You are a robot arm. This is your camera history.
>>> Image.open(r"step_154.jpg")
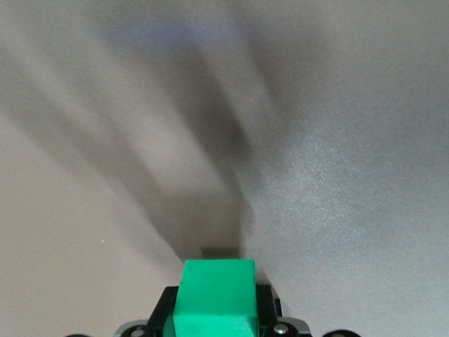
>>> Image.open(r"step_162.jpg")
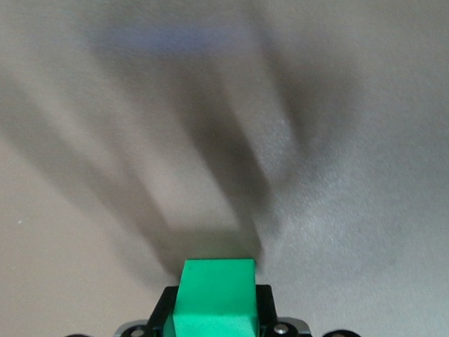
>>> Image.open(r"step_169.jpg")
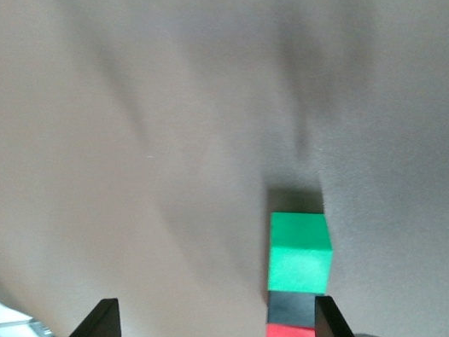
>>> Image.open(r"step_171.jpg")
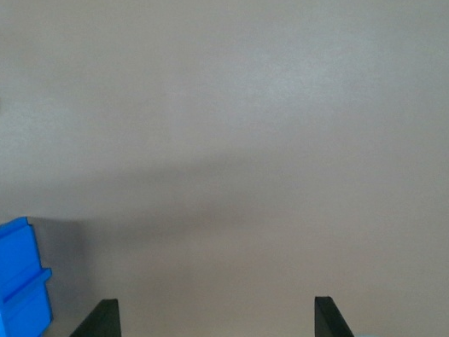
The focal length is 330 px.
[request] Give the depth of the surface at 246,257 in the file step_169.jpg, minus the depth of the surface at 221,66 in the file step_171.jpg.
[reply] -38.0 cm.
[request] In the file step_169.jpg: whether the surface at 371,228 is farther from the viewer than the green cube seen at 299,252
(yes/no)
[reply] Yes.
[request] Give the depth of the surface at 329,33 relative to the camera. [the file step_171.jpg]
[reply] Approximately 59.5 cm.
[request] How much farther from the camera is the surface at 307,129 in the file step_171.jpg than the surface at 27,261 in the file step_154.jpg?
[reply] 43.7 cm.
